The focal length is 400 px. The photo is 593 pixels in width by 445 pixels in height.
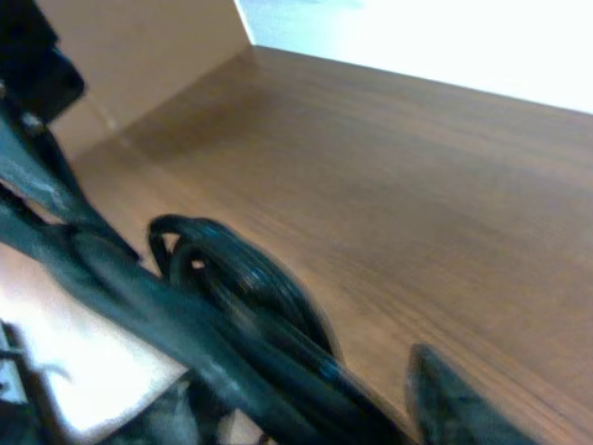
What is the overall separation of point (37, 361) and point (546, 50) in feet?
2.585

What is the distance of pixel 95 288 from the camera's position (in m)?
0.100

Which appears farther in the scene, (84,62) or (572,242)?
(84,62)

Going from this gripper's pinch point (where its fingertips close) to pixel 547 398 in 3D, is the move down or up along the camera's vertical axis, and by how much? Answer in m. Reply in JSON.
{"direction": "down", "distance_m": 0.113}

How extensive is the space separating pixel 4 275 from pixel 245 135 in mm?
461

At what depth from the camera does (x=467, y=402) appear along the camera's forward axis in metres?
0.064

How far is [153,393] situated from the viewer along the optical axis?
1.460ft

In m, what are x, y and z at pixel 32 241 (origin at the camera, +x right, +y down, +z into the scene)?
(-0.067, 0.005, 0.107)

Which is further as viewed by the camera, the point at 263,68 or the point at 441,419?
the point at 263,68

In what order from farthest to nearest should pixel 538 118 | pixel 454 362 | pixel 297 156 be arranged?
pixel 297 156
pixel 538 118
pixel 454 362

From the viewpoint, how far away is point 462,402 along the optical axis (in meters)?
0.064

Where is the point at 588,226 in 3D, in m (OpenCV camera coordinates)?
(0.319, 0.005, 0.412)

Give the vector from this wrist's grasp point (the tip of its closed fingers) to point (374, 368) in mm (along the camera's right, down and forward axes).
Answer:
(70, 108, 290)

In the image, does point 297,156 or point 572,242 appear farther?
point 297,156

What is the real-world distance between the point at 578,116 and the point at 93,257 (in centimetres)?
63.1

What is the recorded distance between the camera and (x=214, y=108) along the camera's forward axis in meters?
0.879

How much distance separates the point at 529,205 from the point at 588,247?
0.265 feet

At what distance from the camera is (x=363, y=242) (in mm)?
496

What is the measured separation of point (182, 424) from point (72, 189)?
0.081 metres

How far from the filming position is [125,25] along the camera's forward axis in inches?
33.64

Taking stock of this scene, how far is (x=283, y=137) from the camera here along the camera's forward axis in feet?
2.349

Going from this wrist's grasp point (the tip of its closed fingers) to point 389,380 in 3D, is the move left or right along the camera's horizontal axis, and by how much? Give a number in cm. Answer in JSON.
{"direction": "right", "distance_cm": 8.2}

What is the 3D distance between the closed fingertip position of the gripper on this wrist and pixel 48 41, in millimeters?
154

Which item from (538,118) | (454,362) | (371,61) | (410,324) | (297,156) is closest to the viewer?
(454,362)

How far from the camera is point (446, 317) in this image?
1.299 ft

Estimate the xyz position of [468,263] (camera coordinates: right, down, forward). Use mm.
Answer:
(190, 46, 428)
